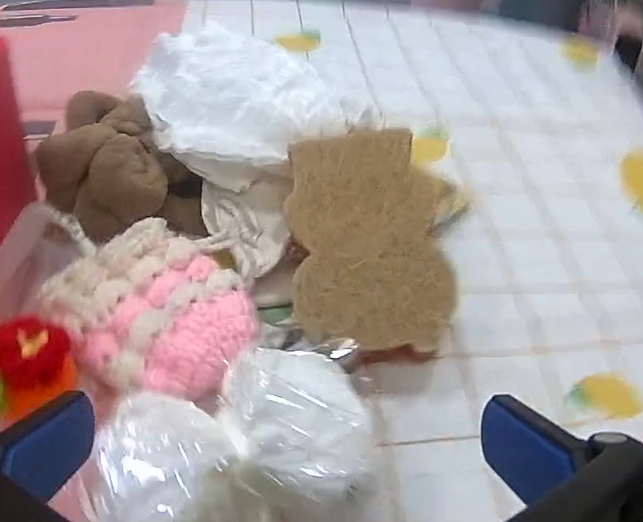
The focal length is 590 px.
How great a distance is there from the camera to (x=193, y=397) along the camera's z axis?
0.255 m

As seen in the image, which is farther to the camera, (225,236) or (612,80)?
(612,80)

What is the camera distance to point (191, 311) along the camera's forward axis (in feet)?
0.849

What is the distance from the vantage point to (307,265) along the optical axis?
275 millimetres

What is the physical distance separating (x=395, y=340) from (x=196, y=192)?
0.151m

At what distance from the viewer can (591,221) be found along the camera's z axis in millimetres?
395

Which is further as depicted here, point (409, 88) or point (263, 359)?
point (409, 88)

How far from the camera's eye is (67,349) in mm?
225

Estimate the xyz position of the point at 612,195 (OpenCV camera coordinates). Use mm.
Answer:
(223, -50, 422)

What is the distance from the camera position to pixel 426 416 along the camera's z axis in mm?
275

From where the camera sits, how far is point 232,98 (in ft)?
1.055

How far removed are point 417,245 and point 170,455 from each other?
0.145 meters

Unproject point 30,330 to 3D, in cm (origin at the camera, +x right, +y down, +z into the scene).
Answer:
(-11.5, 2.8, 21.9)

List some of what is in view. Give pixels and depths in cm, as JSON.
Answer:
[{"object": "white checked sheet", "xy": [582, 228], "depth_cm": 38.8}]

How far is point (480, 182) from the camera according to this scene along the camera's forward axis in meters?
0.410

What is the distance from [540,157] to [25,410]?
15.52 inches

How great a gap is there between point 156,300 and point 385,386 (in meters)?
0.115

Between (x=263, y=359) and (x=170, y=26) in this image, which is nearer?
(x=263, y=359)
